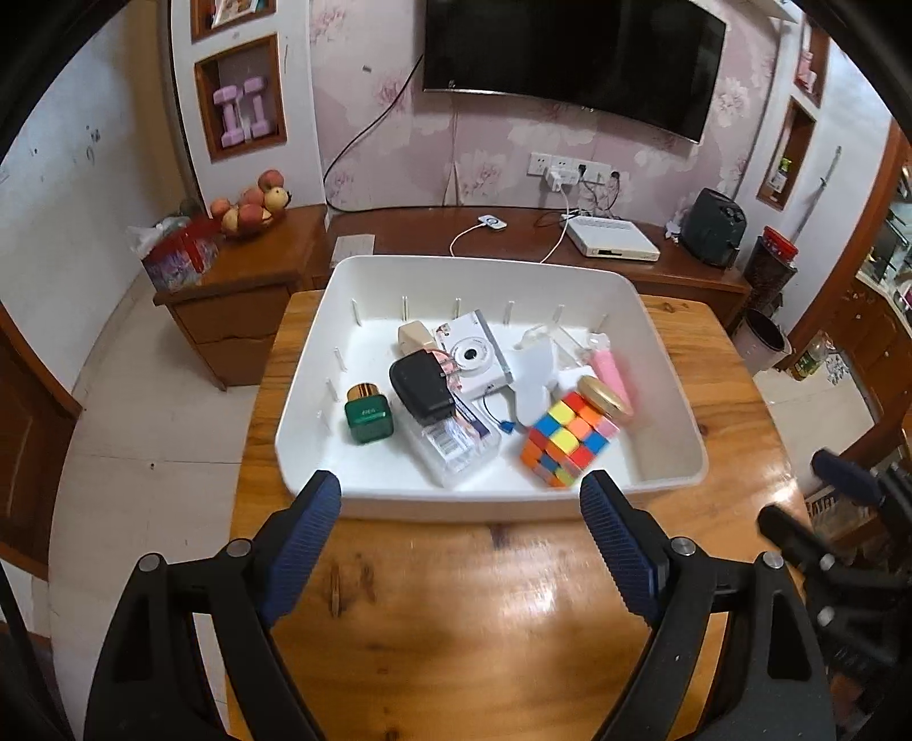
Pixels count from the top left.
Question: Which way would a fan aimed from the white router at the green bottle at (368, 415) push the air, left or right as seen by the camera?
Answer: left

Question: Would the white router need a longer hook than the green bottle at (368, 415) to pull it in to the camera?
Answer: yes

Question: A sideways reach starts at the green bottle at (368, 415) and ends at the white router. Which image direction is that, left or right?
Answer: right

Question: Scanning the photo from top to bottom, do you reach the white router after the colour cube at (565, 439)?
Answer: no

